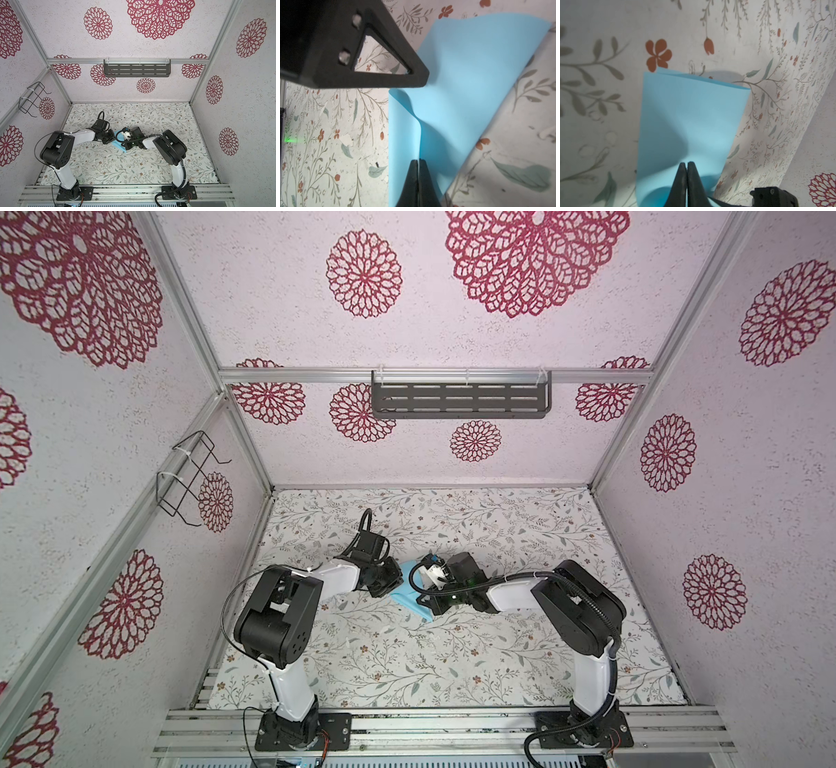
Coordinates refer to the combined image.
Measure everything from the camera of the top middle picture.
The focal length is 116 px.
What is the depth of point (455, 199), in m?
0.08
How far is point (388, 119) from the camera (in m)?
0.13
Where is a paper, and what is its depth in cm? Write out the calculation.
Pixel: (469, 71)
Opposite edges: (388, 187), (498, 13)
Size in pixels = sqrt((498 - 388)^2 + (187 - 13)^2) = 206 px
True size: about 17.5 cm
Depth = focal length * true size / size in pixels = 116 * 17.5 / 206 = 9.9 cm
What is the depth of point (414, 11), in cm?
15.7
